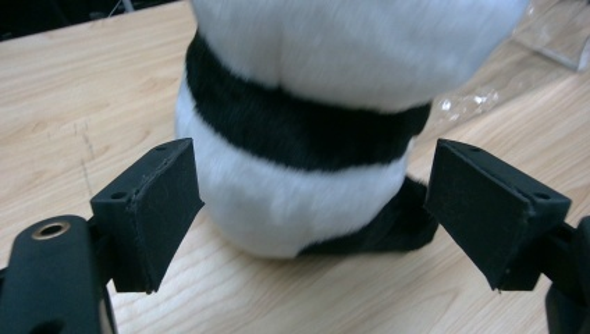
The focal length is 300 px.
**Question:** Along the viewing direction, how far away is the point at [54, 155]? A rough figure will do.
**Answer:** 24 centimeters

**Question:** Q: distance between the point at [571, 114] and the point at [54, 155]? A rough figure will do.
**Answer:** 46 centimeters

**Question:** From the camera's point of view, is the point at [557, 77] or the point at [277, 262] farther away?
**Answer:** The point at [557, 77]

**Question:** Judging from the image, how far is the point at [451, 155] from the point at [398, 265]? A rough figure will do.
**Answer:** 11 centimeters

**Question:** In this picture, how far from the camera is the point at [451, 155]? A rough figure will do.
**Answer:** 9 centimeters

